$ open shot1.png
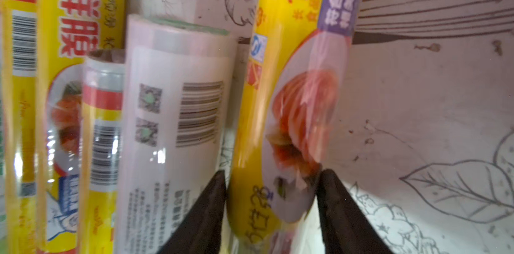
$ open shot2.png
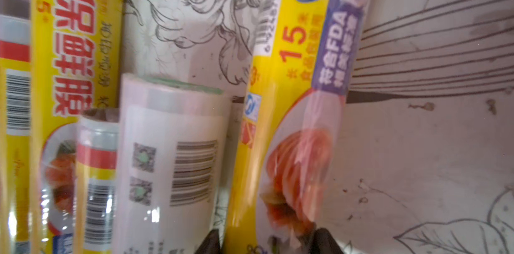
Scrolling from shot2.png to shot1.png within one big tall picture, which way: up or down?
down
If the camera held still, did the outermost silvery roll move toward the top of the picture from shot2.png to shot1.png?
yes
